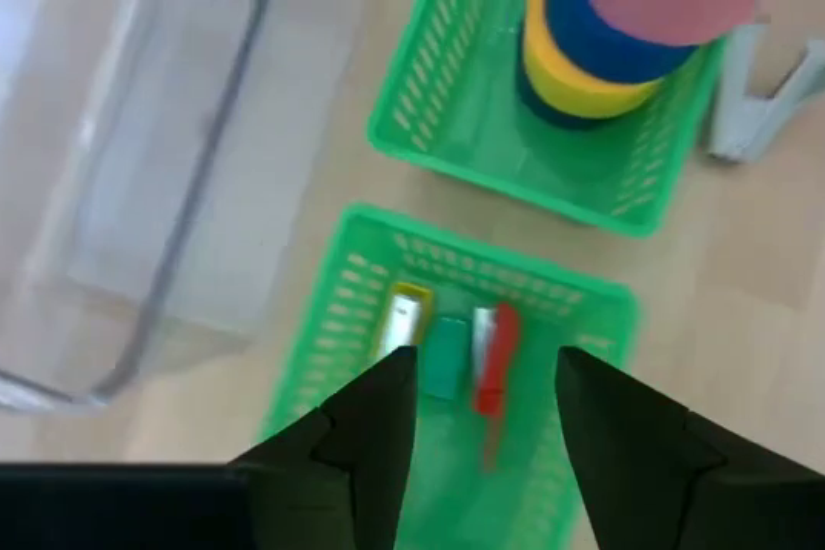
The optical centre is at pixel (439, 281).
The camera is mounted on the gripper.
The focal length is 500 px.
Q: From the gripper's fingertips, what is the position of the pink tape roll, in inches? Axes: x forward, y right, z up.
A: (1.6, 2.3, 3.9)
